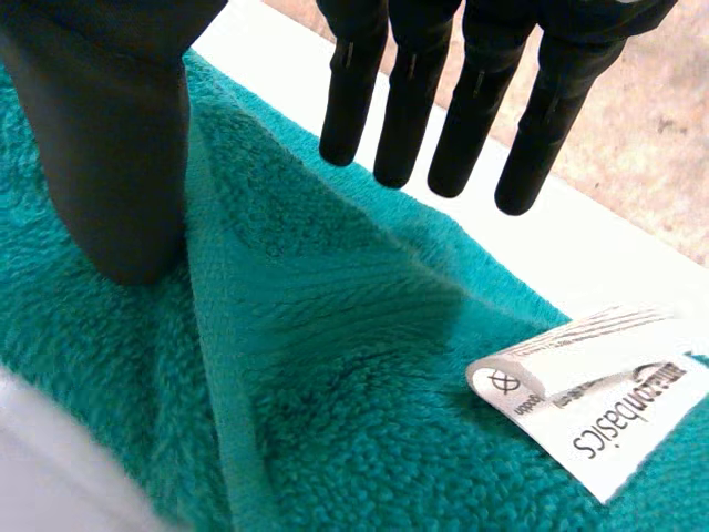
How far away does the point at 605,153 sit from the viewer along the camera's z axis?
501mm

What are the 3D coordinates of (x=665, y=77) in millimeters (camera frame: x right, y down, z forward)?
(328, -193, 451)

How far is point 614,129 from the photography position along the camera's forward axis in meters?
0.487

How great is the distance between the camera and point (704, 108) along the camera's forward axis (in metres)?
0.451

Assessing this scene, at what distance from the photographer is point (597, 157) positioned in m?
0.506

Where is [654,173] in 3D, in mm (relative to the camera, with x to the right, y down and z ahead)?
(345, -101, 491)

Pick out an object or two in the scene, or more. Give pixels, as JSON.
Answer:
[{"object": "label", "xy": [604, 388]}]

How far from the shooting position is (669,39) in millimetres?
437

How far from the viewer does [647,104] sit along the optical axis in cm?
46.7

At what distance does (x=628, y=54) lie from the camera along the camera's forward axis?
1.489ft

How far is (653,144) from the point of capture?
48.0 centimetres
